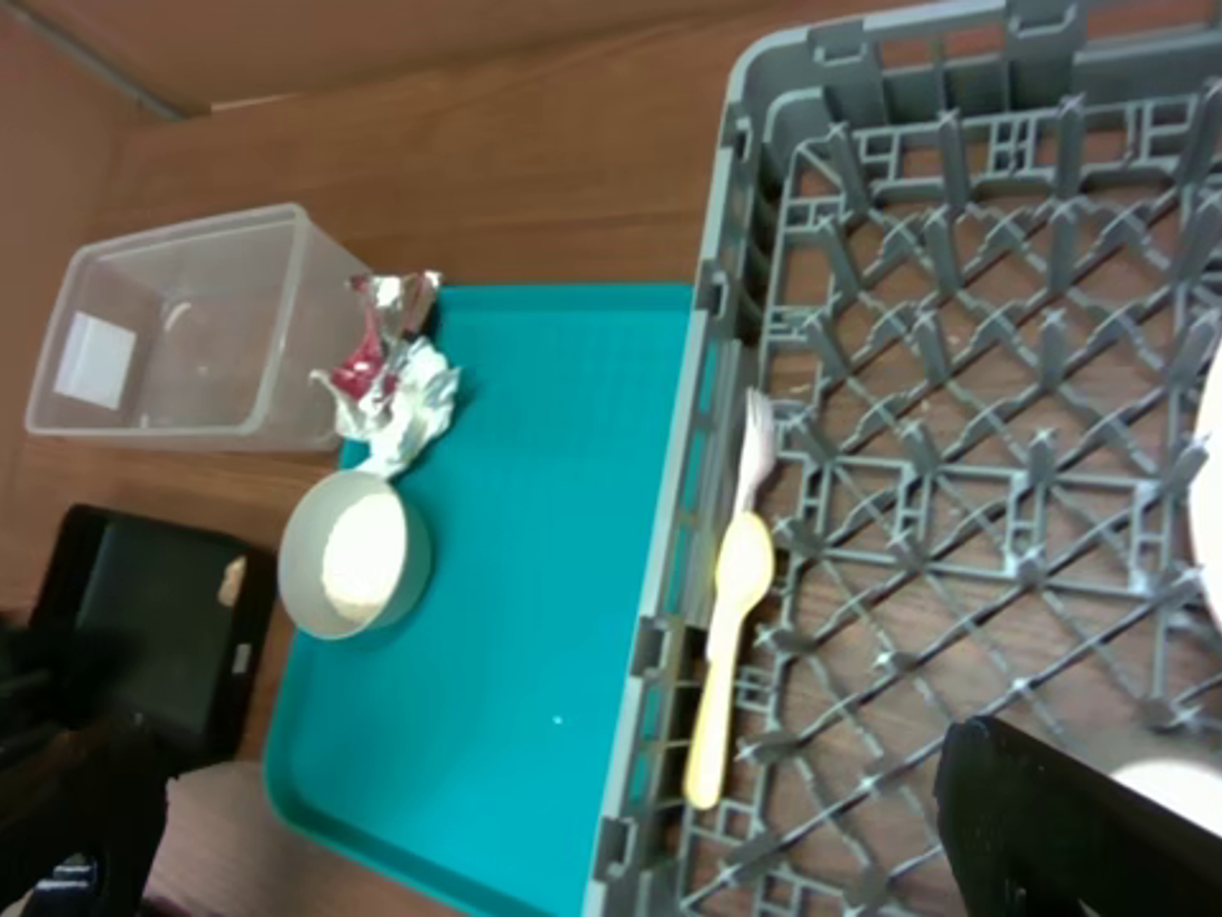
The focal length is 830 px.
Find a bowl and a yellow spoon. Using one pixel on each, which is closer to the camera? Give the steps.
Bowl: pixel (357, 543), depth ≈ 61.9 cm
Yellow spoon: pixel (747, 543), depth ≈ 43.5 cm
Comparison: 43.5 < 61.9
Answer: yellow spoon
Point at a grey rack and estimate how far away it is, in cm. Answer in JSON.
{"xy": [1011, 189], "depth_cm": 45.4}
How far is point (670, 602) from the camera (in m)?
0.428
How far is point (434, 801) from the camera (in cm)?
54.6
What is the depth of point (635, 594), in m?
0.515
